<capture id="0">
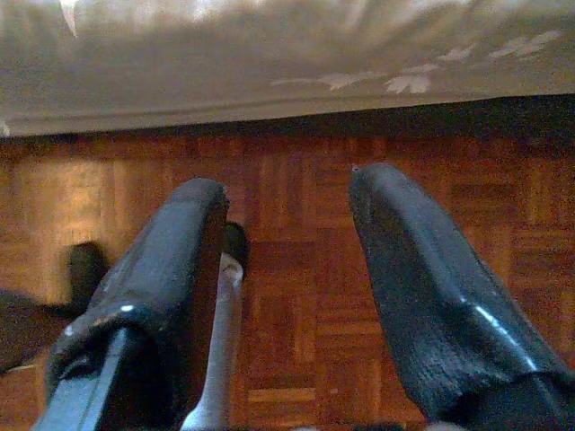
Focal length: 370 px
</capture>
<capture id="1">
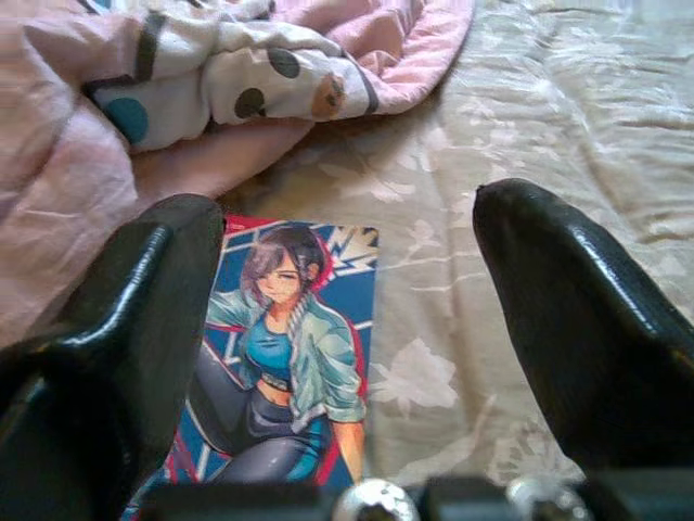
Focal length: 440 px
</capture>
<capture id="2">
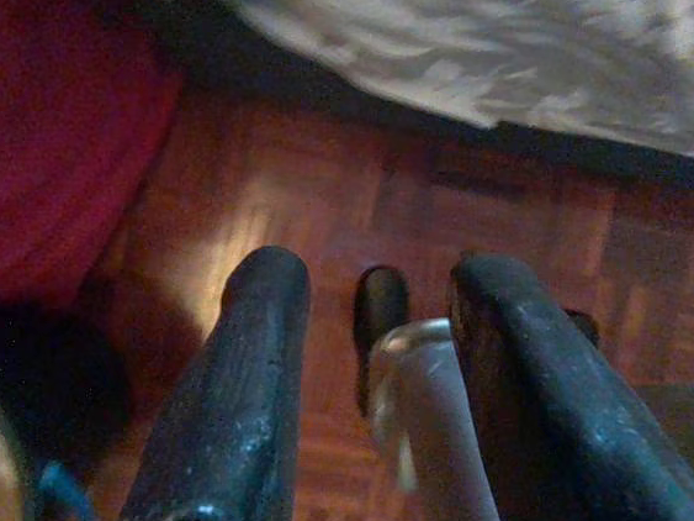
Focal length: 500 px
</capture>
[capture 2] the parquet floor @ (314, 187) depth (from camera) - 64.4 cm
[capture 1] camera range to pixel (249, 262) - 25.4 cm
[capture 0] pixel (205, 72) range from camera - 34.3 cm
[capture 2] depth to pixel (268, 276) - 8.5 cm
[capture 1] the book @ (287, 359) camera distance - 22.4 cm
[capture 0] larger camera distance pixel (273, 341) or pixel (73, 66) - pixel (273, 341)
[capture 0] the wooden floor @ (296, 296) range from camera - 70.6 cm
